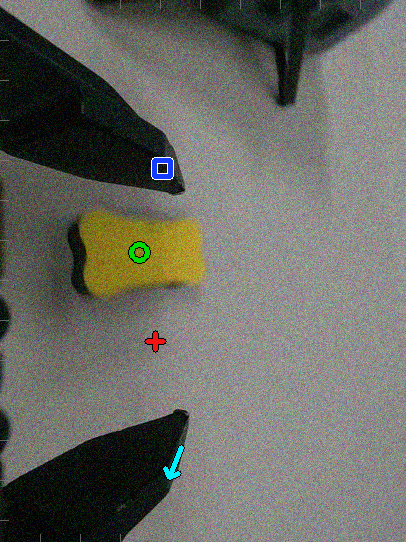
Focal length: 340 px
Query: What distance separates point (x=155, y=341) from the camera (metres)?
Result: 0.159 m
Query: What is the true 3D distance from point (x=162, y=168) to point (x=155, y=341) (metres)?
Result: 0.100 m
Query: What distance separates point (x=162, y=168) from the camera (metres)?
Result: 0.081 m
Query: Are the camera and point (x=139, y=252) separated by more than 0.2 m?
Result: no
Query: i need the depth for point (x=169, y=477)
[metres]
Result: 0.076 m
